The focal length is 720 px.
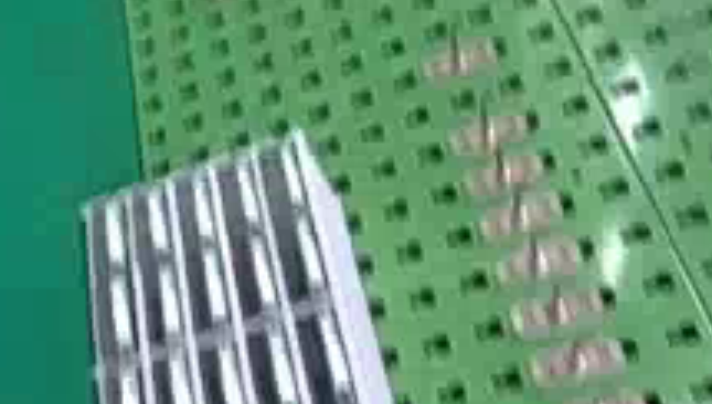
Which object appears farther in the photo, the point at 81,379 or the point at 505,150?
the point at 505,150

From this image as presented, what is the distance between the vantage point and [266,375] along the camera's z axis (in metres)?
0.54

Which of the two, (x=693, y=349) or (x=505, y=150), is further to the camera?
(x=505, y=150)

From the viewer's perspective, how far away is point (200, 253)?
60.0 cm

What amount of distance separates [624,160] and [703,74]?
11.7 centimetres

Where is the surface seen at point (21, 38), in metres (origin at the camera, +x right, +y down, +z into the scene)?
(-0.315, -0.156, 0.655)

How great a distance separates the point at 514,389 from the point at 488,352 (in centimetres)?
4.0

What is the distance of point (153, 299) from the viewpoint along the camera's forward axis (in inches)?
23.21

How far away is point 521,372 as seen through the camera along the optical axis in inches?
25.64

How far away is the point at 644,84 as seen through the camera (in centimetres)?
75.6

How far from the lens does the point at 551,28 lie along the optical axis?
0.81 m

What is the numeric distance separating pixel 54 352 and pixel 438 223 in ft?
1.28

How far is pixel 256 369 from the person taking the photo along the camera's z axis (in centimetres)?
54.4

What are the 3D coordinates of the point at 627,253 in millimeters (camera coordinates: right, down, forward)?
(243, 48, 682)

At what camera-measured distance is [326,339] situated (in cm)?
54.2

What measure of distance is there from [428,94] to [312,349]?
1.205 feet

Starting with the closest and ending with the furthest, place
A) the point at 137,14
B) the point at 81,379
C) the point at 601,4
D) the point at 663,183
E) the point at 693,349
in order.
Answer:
the point at 81,379 → the point at 693,349 → the point at 663,183 → the point at 601,4 → the point at 137,14

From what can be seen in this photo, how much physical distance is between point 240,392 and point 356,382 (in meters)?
0.09

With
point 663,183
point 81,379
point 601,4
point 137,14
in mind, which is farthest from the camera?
point 137,14

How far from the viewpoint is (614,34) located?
31.13 inches

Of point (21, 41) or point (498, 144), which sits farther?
point (498, 144)

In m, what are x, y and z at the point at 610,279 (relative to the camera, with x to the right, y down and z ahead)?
(0.227, 0.072, 0.674)
